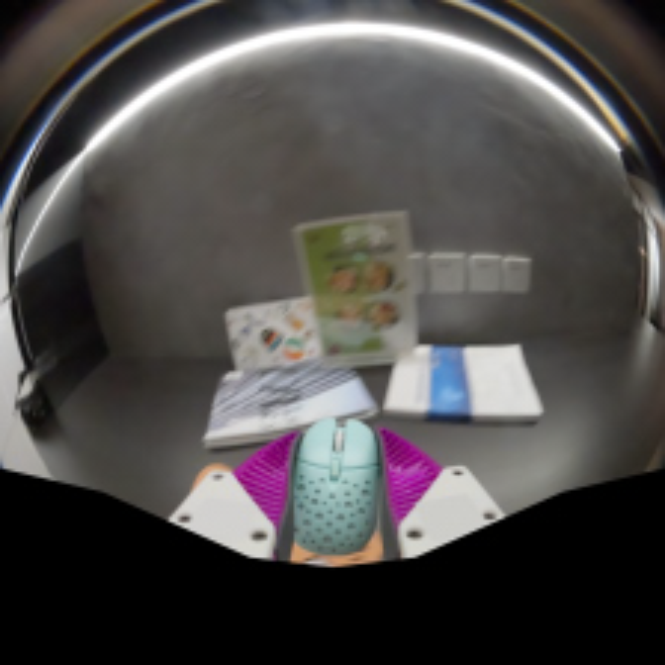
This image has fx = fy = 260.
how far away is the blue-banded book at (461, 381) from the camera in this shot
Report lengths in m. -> It's roughly 0.450 meters from the lens.
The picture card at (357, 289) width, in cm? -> 19.6 centimeters or so.
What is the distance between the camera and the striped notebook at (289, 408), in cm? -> It's roughly 45.7 centimeters from the lens.
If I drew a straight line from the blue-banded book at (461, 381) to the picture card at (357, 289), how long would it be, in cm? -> Looks like 27.3 centimeters.
